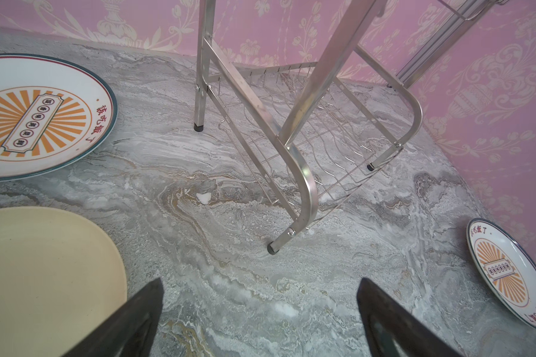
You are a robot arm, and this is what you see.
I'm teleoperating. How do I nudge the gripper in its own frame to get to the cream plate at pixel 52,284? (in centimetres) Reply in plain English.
The fingertips will meet the cream plate at pixel 52,284 after a gripper-frame move of 20.6cm to the left, 9.2cm down and 6.9cm forward.
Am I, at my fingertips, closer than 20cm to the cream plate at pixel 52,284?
no
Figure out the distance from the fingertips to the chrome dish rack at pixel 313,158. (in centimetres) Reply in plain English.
The distance from the fingertips to the chrome dish rack is 35.1cm.
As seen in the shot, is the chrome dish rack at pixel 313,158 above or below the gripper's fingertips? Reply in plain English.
In the shot, the chrome dish rack at pixel 313,158 is above the gripper's fingertips.
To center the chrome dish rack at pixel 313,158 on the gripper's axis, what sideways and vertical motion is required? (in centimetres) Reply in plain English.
Aligning the claw with the chrome dish rack at pixel 313,158 in the end effector's frame takes 11.0cm to the right and 7.0cm down.
